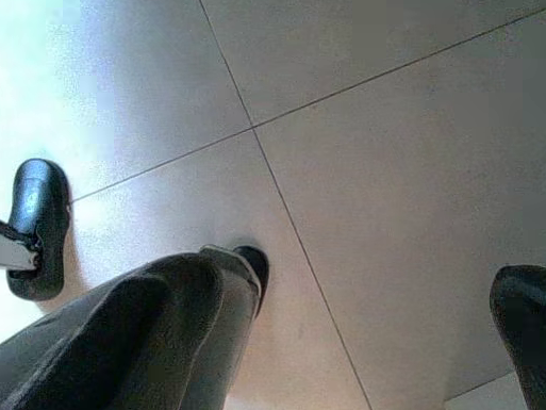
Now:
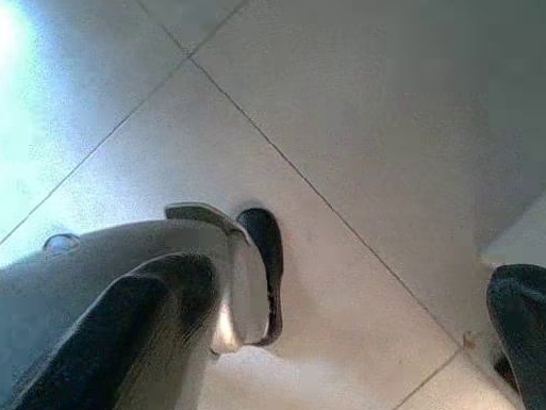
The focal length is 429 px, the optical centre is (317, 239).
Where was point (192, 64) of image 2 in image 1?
[252, 135]
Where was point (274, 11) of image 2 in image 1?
[346, 120]
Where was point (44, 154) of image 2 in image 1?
[73, 162]
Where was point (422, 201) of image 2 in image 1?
[411, 337]
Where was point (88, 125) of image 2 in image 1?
[129, 152]
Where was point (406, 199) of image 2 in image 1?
[398, 330]
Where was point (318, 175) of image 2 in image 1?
[329, 280]
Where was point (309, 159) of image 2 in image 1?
[326, 263]
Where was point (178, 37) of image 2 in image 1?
[249, 107]
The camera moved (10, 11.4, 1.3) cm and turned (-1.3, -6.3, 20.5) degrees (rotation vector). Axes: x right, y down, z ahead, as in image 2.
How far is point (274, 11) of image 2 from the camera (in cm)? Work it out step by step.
Same point in image 1: (346, 120)
Lens distortion: small
Corrected for the turn = (346, 120) rotated by (1.3, 6.3, -20.5) degrees = (347, 98)
Disparity in y = 98 - 11 = 87 px
Pixels from centre = 98 - 239 = -141 px
Depth = (focal length · move down - pixels from centre · move ahead) / disparity = (429 · 11.4 - (-141) · 1.3) / 87 = (4890.6 - (-183.3)) / 87 = 5073.9 / 87 = 58.3 cm
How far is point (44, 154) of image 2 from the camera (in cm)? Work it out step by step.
Same point in image 1: (73, 162)
Lens distortion: small
Corrected for the turn = (73, 162) rotated by (1.3, 6.3, -20.5) degrees = (118, 234)
Disparity in y = 234 - 154 = 80 px
Pixels from centre = 234 - 239 = -5 px
Depth = (focal length · move down - pixels from centre · move ahead) / disparity = (429 · 11.4 - (-5) · 1.3) / 80 = (4890.6 - (-6.5)) / 80 = 4897.1 / 80 = 61.2 cm
